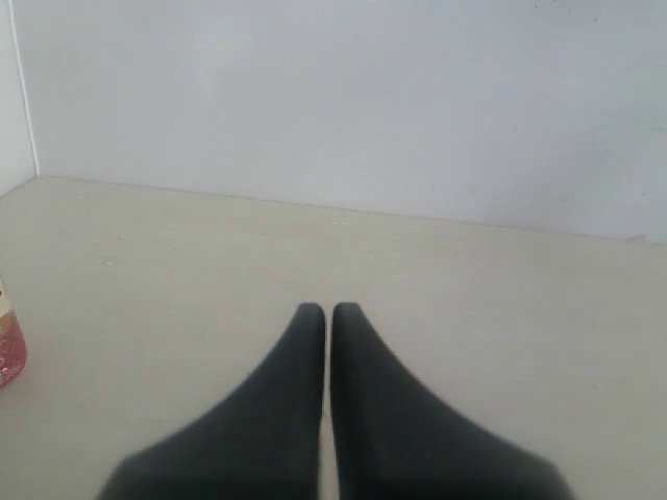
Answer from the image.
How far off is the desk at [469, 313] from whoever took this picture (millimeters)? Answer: About 505 millimeters.
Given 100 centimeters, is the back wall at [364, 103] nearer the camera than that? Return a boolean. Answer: True
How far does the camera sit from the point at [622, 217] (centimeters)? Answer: About 67.1 centimeters.
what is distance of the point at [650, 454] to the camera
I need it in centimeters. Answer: About 36.5 centimeters.
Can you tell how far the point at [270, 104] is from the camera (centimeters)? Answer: About 65.7 centimeters.
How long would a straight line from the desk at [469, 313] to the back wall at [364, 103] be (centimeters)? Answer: About 29.0 centimeters.
